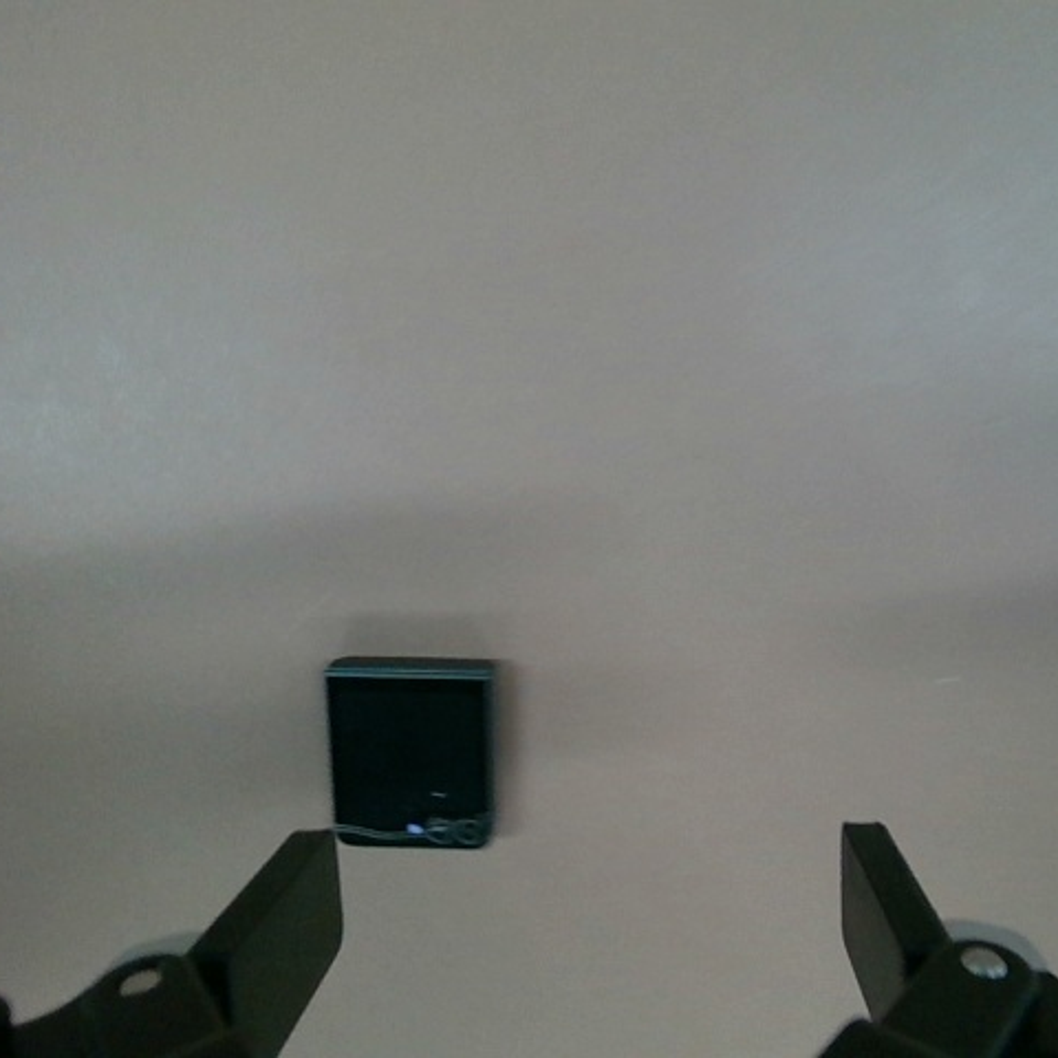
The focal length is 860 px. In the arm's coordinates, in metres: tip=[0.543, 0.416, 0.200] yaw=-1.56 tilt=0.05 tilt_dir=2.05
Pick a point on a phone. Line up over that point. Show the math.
Phone: pixel (415, 750)
Where the gripper would land: (638, 605)
Gap right in the image: about -0.096 m
Gap up in the image: about -0.060 m
Image right, in the arm's axes = (cos(yaw), sin(yaw)) = (cos(-1.56), sin(-1.56)) = (0.011, -1.000)
Image up, in the arm's axes = (-sin(yaw), cos(yaw)) = (1.000, 0.011)
Move = gap right * image right + gap up * image up = -0.096 * (0.011, -1.000) + (-0.060) * (1.000, 0.011) = (-0.061, 0.095) m
Goal = tip + move = (0.543, 0.416) + (-0.061, 0.095) = (0.482, 0.511) m
Length of the move = sqrt((-0.061)^2 + 0.095^2) = 0.113 m
Already lined up (within 0.02 m)? 0.113 >= 0.02, so no
